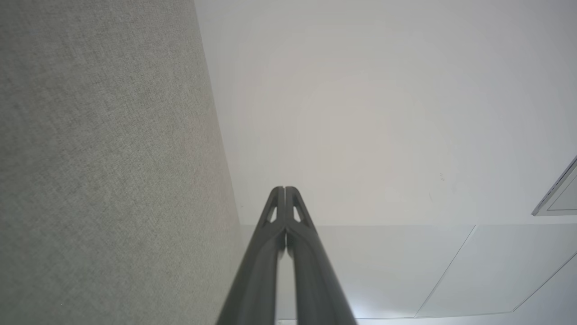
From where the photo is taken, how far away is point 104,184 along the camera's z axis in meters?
0.154

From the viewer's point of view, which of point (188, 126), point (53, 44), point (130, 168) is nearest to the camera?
point (53, 44)

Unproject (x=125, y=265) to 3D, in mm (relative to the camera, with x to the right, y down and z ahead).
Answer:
(-128, 87, 170)

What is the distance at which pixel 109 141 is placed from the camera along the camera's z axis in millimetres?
158

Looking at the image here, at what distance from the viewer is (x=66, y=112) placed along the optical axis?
0.128 m

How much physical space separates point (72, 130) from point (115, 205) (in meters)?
0.061

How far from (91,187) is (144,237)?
69 millimetres

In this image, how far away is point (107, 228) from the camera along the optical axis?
0.156 metres

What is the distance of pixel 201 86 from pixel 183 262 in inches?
9.02

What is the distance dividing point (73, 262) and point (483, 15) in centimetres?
70.5

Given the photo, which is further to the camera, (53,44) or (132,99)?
(132,99)

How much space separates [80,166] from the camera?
136mm

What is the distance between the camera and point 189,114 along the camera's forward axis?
0.891 ft

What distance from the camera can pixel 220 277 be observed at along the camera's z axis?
1.165 feet

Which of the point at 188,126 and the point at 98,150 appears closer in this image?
the point at 98,150

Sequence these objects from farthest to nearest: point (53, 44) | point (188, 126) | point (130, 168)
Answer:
point (188, 126) > point (130, 168) > point (53, 44)

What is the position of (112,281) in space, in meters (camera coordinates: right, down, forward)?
(-0.130, 0.094, 0.158)

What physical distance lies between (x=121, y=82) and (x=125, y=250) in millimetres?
131

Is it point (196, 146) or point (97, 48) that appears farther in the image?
point (196, 146)

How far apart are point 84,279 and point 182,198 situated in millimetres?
118

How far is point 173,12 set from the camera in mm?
247

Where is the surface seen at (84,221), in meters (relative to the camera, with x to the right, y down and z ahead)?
(-0.132, 0.043, 0.138)

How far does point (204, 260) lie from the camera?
0.990ft
